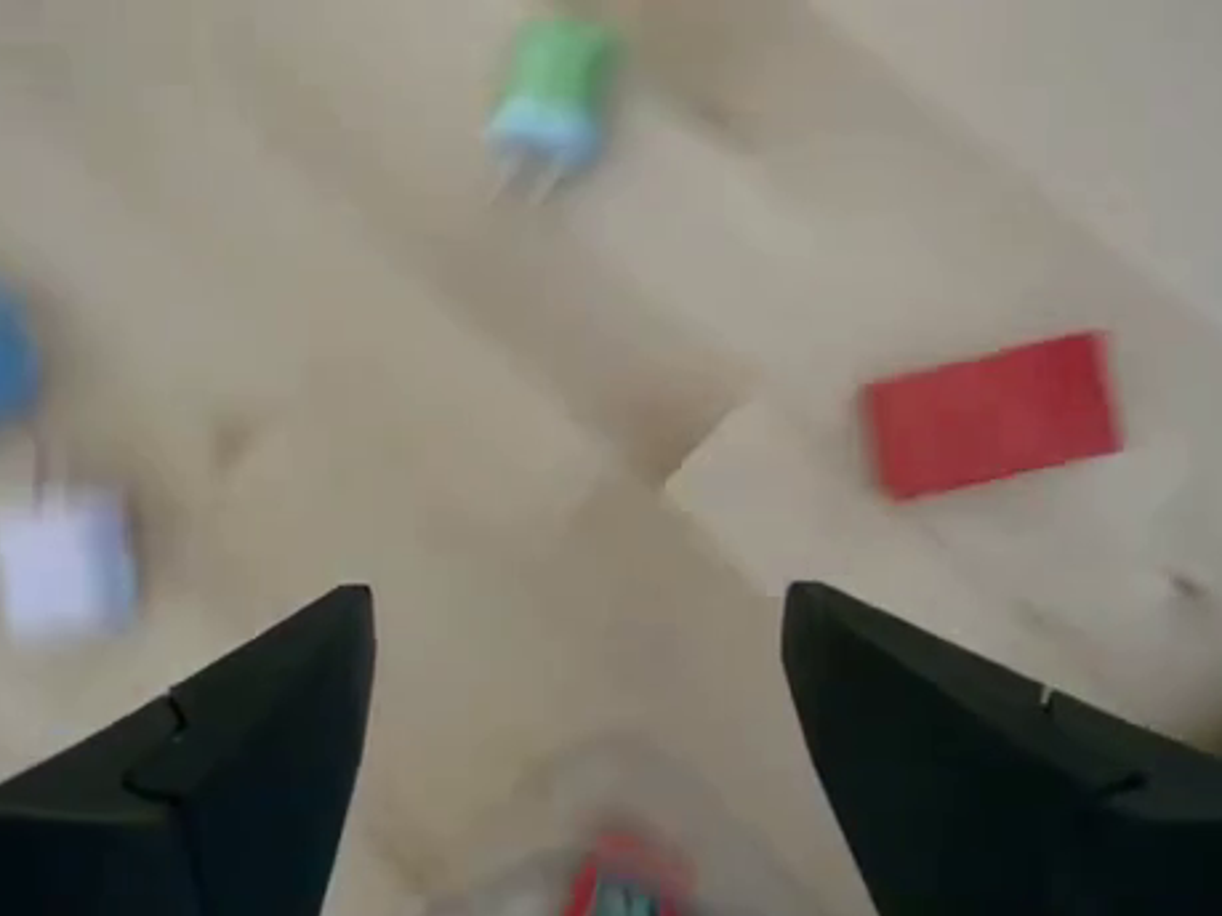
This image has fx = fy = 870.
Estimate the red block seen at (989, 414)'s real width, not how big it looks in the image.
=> ~36 mm.
